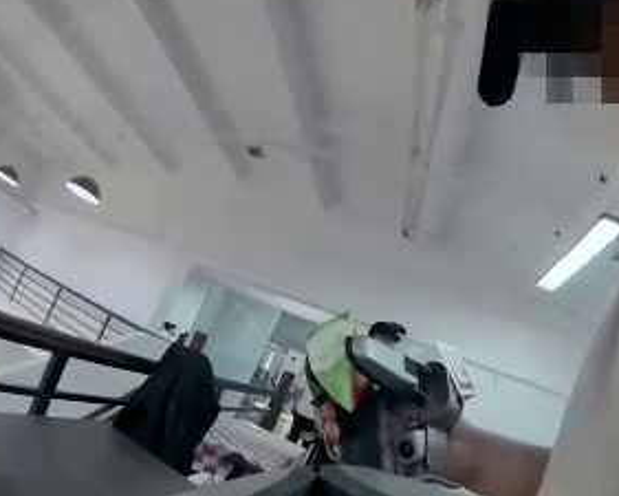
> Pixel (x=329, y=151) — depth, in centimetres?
379.4 cm
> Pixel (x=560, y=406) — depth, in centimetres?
301.6 cm
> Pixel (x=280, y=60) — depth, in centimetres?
269.8 cm
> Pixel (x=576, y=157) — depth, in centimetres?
221.0 cm
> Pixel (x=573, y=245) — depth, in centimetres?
215.4 cm
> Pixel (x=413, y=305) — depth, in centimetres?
397.5 cm
